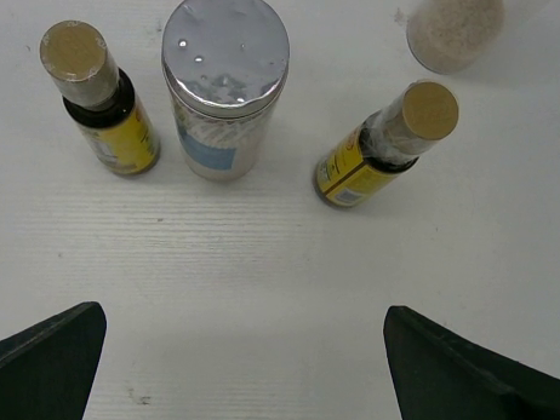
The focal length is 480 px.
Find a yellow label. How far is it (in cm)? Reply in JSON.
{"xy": [346, 179], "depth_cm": 29.5}
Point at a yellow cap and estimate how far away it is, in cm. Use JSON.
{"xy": [429, 107], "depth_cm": 21.4}
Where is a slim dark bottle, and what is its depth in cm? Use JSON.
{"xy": [101, 99], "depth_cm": 21.9}
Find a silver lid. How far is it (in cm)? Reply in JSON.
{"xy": [224, 45], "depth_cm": 20.5}
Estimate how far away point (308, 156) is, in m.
0.359
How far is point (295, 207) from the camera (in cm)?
35.6
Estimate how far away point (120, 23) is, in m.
0.349
